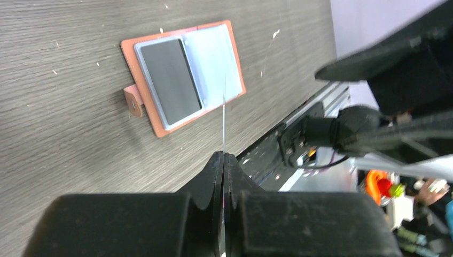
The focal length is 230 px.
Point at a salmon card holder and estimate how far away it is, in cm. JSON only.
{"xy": [183, 61], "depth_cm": 26.8}
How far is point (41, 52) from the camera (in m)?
0.181
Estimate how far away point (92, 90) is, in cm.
20.8
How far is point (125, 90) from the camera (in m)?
0.223
